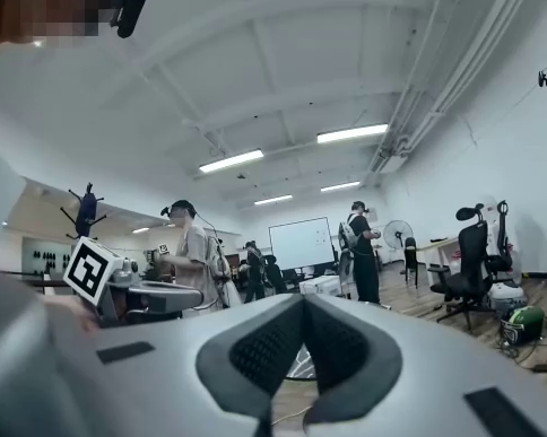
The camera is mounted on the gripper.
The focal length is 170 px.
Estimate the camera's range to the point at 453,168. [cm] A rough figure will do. 199
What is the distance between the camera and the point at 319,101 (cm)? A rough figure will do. 256
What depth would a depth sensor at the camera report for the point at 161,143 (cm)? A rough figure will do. 323
